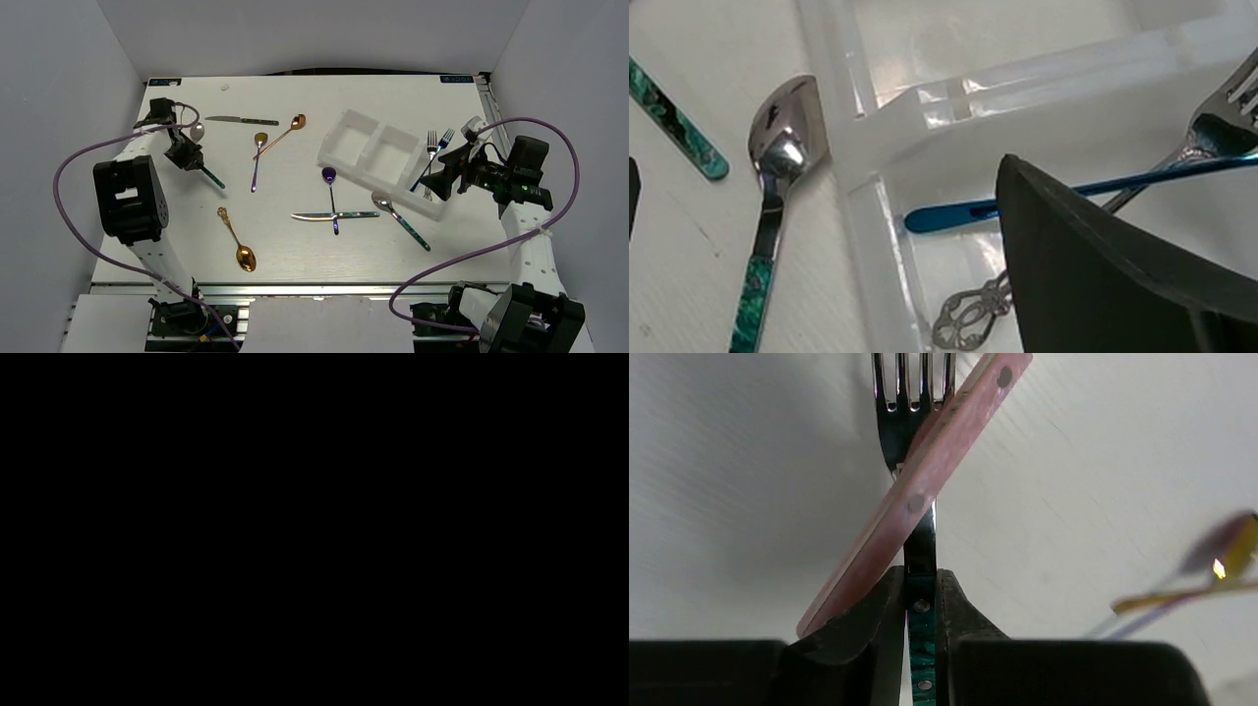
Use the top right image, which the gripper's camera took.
**Lateral offset, tool tip to the silver fork at (1237, 109)? Answer in millimeters. Format: JSON Count right as positive.**
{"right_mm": 156}

**Going 170 mm along the direction the fingers point: short of the silver fork at (1237, 109) still? Format: JSON**
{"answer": false}

**Q: lateral offset of the blue fork at (1124, 184) from the end effector's fingertips. Answer in millimeters. Format: JSON Positive means right.**
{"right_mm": 119}

**Approach-axis distance from fingertips to the blue fork at (1124, 184), please. Answer in millimeters. Format: JSON**
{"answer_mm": 67}

